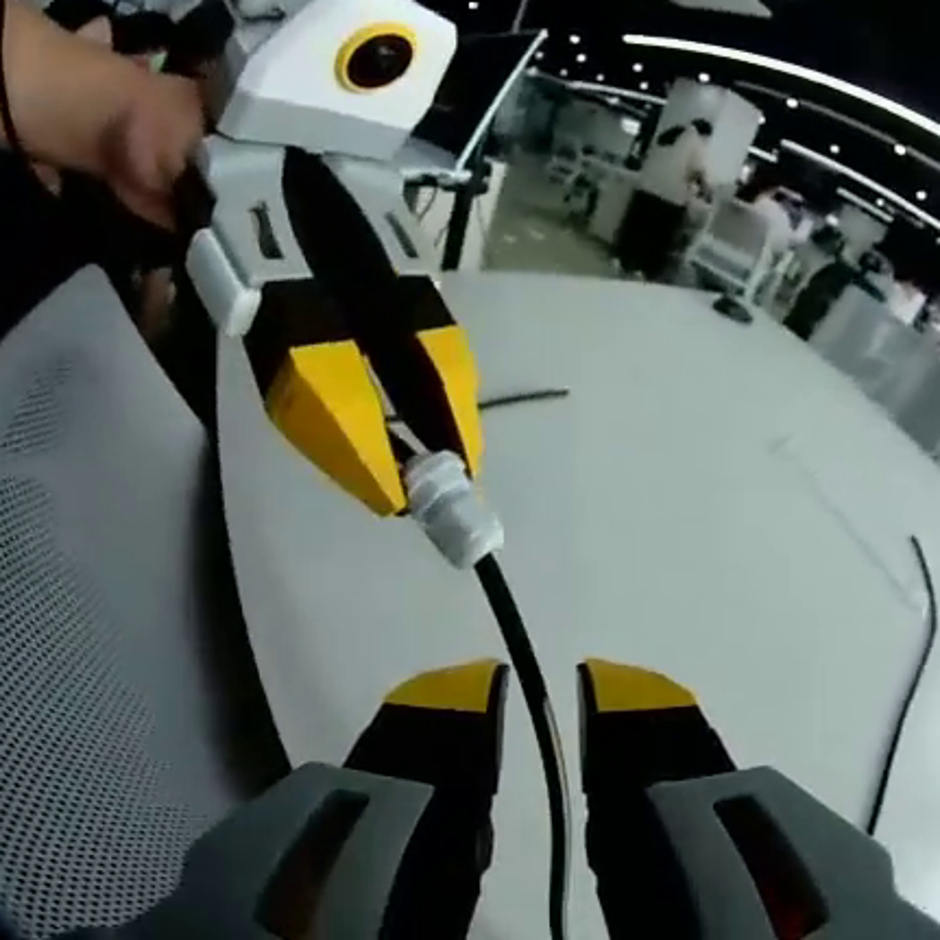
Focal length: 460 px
Measured across, the gland @ (x=456, y=513) comes to 17 mm.
Taking its longest dimension, the gland @ (x=456, y=513) measures about 30 mm.
The gland @ (x=456, y=513) lies at roughly 111 mm from the camera.
